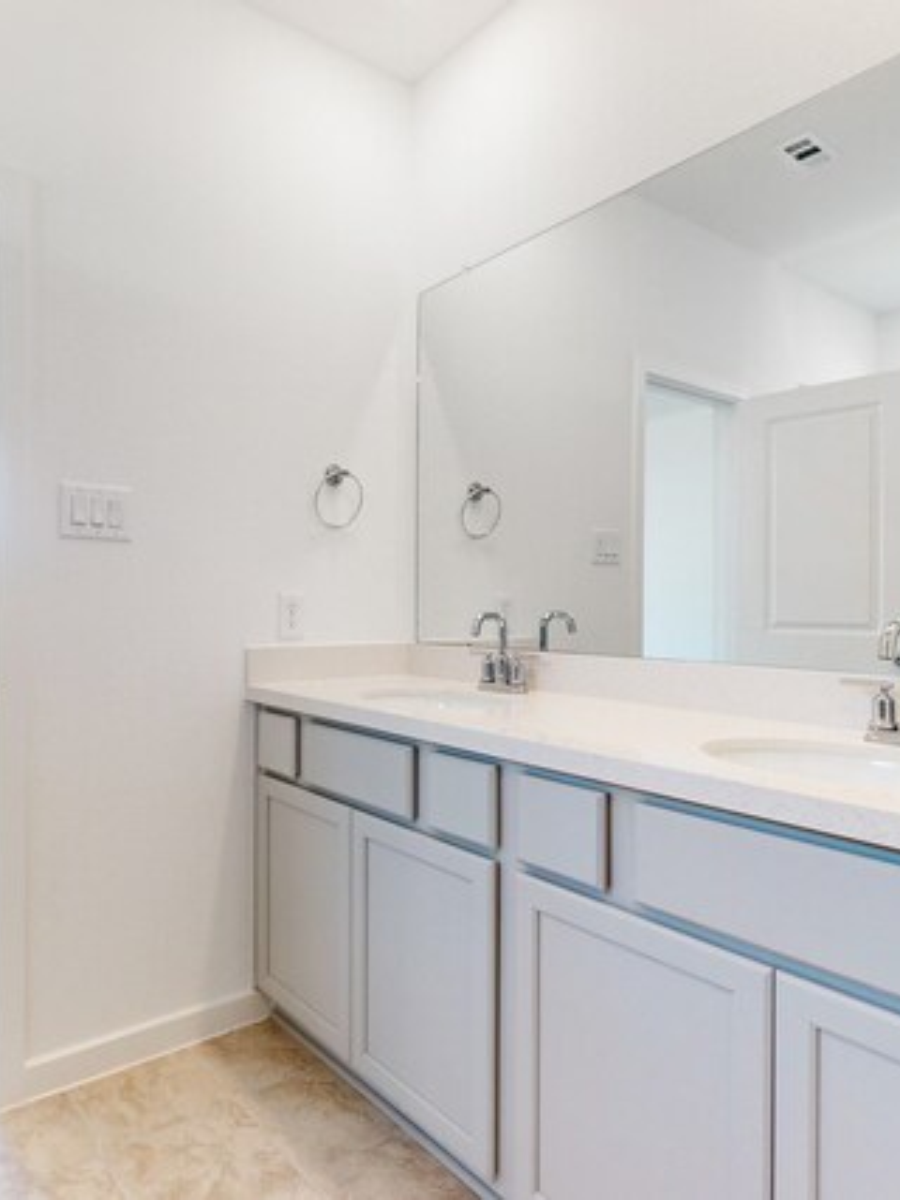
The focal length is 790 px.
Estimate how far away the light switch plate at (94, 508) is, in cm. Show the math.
Opposite edges: (59, 511), (130, 511)
Actual size: about 16.3 cm
Size in the image = 130 - 59 = 71 px
Distance = focal length * actual size / size in the image = 790 * 16.3 / 71 = 181.4 cm
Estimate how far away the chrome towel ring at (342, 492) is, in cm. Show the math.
Opposite edges: (338, 463), (338, 530)
Actual size: about 18.9 cm
Size in the image = 530 - 463 = 67 px
Distance = focal length * actual size / size in the image = 790 * 18.9 / 67 = 222.9 cm
